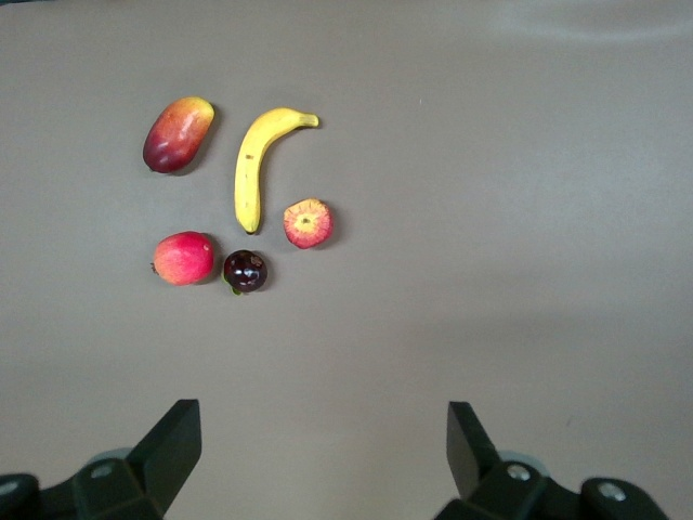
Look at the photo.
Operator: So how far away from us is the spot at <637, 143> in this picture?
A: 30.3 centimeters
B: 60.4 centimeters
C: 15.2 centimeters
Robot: B
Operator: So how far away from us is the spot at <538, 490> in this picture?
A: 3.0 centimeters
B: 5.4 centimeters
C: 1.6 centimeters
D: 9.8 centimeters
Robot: D
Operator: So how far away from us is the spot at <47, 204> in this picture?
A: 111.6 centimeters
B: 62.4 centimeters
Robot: B
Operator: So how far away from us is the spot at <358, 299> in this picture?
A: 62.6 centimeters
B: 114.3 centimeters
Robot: A
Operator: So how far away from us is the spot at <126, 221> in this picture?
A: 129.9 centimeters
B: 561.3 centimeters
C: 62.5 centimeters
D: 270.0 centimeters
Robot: C
